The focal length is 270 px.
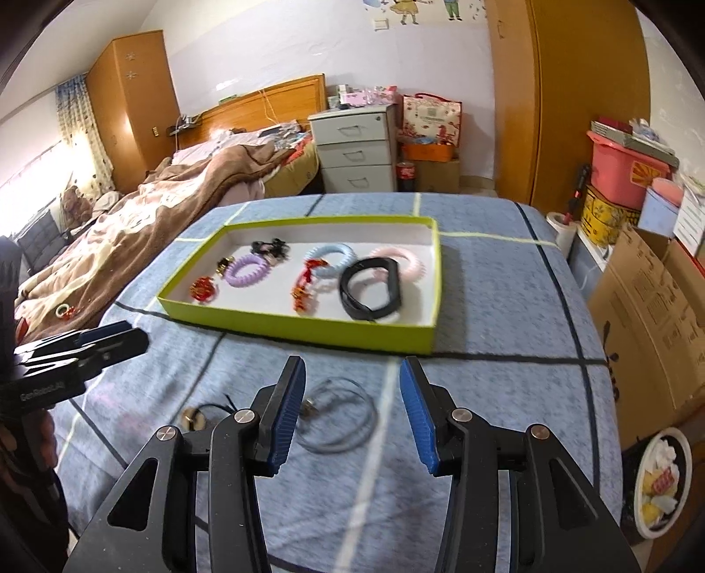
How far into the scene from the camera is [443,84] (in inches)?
46.93

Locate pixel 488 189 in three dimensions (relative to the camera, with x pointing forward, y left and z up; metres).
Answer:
(1.528, -0.908, 0.702)

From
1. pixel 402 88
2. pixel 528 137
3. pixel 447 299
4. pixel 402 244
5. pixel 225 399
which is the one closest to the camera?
pixel 225 399

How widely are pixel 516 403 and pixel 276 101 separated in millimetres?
1988

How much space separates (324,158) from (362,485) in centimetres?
144.7

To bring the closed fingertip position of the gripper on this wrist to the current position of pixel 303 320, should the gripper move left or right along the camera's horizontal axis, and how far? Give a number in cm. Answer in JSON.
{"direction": "left", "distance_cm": 3.5}

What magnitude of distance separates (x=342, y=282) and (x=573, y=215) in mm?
1047

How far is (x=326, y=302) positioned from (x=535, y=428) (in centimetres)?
20.0

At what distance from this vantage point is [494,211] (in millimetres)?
326

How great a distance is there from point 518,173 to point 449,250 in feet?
3.32

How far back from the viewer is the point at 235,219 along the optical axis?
431 mm

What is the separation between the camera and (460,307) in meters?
0.22

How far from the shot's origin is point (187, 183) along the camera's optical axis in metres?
1.11

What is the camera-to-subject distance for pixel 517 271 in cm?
23.8

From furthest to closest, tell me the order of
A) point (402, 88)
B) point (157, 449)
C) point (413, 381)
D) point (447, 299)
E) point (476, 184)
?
point (476, 184), point (402, 88), point (447, 299), point (413, 381), point (157, 449)

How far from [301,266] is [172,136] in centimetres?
250.0

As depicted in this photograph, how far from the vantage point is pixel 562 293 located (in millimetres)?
204

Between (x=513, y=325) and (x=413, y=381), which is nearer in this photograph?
(x=413, y=381)

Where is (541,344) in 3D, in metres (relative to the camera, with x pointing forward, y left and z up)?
(0.174, -0.151, -0.038)

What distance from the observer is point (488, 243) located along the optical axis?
0.28 metres

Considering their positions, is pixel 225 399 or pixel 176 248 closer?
pixel 225 399

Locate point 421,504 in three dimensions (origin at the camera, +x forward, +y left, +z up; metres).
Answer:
(0.116, -0.040, -0.117)

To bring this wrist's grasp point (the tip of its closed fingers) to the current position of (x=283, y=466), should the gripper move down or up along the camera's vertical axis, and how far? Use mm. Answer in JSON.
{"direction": "down", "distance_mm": 71}

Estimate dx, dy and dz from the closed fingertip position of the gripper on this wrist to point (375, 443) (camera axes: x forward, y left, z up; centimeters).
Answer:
(2.0, -1.4, -5.4)

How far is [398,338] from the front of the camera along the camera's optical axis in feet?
0.59

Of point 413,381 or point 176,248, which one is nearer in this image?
point 413,381

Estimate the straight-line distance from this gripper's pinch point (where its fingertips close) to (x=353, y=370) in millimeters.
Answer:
64
